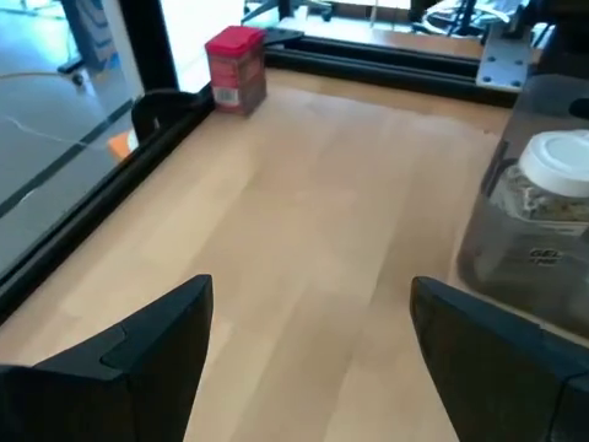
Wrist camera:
The camera is separated from the jar near (563, 172) by 22.4 centimeters.
Of pixel (104, 82) and pixel (573, 220), the lower depth value goes to pixel (573, 220).
Compared with pixel (328, 355), pixel (54, 141) is farther from the lens by 166.2 centimeters.
The camera sees pixel (381, 383) at a depth of 25.2 centimeters.
Seen from the camera, pixel (141, 346) lies at a depth of 6.4 centimeters.
Along the camera's viewing axis, pixel (524, 53) is 51.1 centimeters out.
The straight-line distance between pixel (104, 82) and the jar near (563, 172) is 263.7 centimeters.
